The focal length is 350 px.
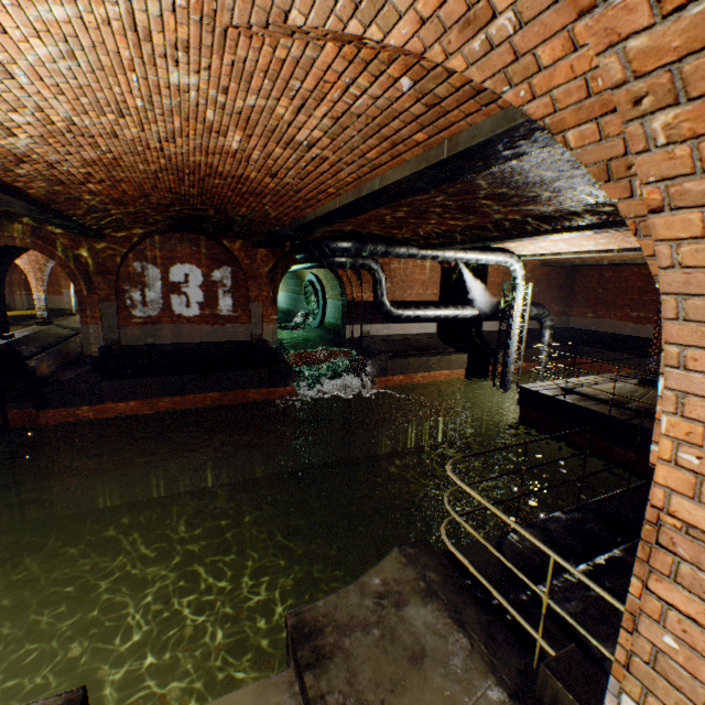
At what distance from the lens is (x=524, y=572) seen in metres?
4.04

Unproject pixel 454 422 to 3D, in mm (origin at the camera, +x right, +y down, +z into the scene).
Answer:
(4959, 3404, 17156)

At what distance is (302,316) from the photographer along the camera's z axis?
2530cm

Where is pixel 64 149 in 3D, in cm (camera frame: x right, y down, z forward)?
(-346, -244, 424)

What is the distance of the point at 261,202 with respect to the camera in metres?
6.60

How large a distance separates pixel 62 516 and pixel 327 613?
11850mm

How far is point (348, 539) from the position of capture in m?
11.9

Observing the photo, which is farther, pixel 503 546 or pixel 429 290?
pixel 429 290

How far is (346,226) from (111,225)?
6.51 meters

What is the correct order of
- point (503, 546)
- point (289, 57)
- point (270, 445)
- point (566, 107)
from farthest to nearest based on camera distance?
point (270, 445) > point (503, 546) > point (289, 57) > point (566, 107)

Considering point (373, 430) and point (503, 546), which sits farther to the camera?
point (373, 430)

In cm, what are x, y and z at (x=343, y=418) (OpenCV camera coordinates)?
(-39, 275, 1478)

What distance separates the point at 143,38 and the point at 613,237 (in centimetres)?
1185

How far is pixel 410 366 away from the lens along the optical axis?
15359 mm

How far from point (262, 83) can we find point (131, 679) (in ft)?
36.5

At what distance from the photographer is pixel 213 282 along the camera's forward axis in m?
13.6

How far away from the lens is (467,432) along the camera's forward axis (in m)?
17.7

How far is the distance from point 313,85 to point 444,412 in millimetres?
15601

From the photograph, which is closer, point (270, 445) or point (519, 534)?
point (519, 534)

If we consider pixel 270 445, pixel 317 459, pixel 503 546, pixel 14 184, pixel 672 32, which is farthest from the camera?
pixel 317 459

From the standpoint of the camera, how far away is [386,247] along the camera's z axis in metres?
11.4

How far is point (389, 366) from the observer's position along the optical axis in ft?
48.9

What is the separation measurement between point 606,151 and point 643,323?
2259cm
